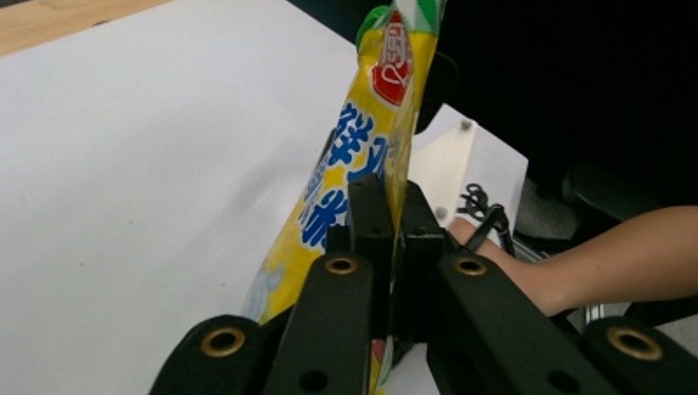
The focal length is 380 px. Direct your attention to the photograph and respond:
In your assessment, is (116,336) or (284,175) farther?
(284,175)

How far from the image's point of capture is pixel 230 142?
0.371 meters

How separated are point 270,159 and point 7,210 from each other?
0.204 meters

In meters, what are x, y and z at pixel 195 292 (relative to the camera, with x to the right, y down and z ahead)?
(-0.113, 0.070, 0.276)

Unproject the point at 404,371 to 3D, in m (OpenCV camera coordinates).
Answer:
(0.044, 0.138, 0.300)

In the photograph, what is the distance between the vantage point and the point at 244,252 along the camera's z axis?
30.9 centimetres

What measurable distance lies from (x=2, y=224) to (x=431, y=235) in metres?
0.307

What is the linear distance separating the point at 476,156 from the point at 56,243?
0.461m

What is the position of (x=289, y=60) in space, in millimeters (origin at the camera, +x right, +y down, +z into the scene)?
(-76, -175, 485)

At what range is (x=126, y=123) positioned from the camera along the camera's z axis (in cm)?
33.9

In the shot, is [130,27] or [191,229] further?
[130,27]

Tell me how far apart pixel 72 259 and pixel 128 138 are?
0.120 metres

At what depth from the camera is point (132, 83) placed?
0.368 meters

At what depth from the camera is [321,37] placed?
1.783 ft

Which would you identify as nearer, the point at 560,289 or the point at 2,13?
the point at 560,289

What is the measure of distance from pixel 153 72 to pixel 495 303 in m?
0.420

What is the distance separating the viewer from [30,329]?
8.88 inches

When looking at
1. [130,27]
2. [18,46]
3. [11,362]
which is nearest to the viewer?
[11,362]

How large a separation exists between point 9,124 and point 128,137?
8.3 cm

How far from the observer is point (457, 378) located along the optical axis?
7.3cm

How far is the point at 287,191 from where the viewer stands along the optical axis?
1.190ft

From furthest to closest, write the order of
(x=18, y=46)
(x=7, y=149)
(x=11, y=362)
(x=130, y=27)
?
(x=130, y=27) → (x=18, y=46) → (x=7, y=149) → (x=11, y=362)

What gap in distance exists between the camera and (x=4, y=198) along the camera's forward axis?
0.864 ft
